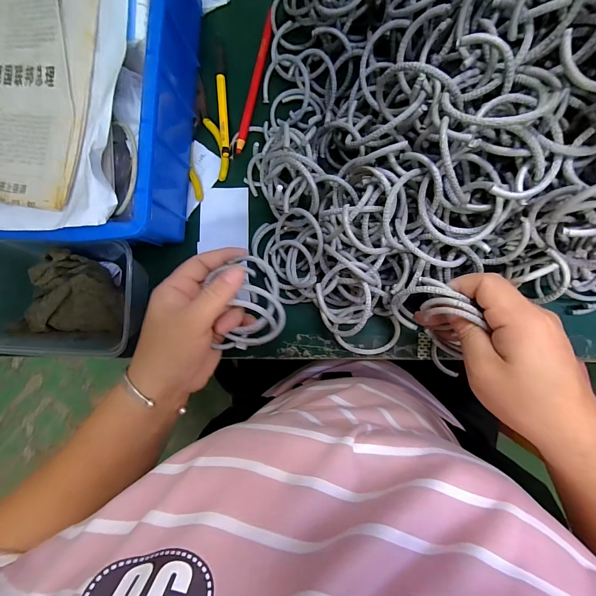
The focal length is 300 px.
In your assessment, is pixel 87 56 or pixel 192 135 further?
pixel 192 135

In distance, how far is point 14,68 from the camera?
0.241 metres

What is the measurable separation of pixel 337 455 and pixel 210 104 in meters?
0.356

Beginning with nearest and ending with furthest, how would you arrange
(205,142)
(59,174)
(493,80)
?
(493,80)
(59,174)
(205,142)

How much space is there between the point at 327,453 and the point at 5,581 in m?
0.178

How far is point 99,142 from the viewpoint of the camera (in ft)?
0.744

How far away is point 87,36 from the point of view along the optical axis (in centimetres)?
23.4

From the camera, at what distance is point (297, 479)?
175 mm

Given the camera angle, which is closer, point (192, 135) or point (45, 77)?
point (45, 77)

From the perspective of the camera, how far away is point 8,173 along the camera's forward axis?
240mm

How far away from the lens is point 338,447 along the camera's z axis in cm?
19.4

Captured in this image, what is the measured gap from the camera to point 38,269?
289mm

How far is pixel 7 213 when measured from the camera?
0.245 metres

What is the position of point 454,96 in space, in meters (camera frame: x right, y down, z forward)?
(0.105, -0.135, 0.200)

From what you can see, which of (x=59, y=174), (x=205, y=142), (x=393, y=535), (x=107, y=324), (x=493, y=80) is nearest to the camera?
(x=393, y=535)

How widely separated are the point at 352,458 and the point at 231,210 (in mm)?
260

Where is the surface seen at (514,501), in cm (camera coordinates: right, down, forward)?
(12.7, 12.0, 17.5)

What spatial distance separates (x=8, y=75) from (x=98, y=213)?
0.462 ft

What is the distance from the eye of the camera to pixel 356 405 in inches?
10.87

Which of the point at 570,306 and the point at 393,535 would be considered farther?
the point at 570,306

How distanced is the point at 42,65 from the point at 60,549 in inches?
13.32

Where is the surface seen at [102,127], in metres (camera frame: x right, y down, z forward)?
(-0.148, -0.129, 0.226)

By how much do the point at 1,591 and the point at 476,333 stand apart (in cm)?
30.1
